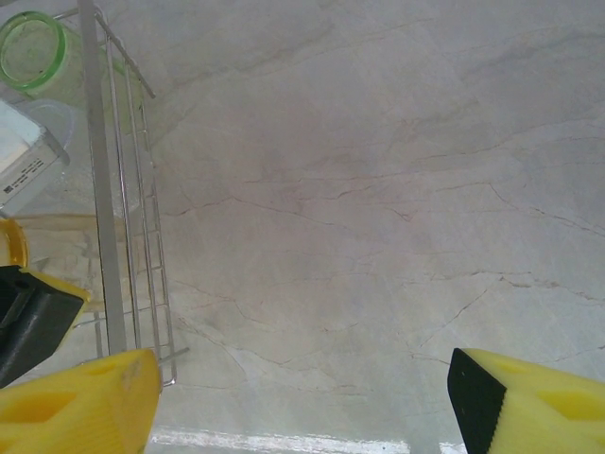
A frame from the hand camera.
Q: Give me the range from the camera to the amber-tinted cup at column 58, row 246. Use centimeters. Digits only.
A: 34.7
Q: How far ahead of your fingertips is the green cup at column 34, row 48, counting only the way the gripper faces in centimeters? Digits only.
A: 21.6
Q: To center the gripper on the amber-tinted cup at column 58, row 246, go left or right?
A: left
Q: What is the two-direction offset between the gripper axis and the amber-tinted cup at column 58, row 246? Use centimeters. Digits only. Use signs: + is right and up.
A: (-22.9, -9.6)
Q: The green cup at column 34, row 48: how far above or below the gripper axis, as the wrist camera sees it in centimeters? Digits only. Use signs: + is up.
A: 7.1
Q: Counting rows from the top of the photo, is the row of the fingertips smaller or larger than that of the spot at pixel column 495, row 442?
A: smaller
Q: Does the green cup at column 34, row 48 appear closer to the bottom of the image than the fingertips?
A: no
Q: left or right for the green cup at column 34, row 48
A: left
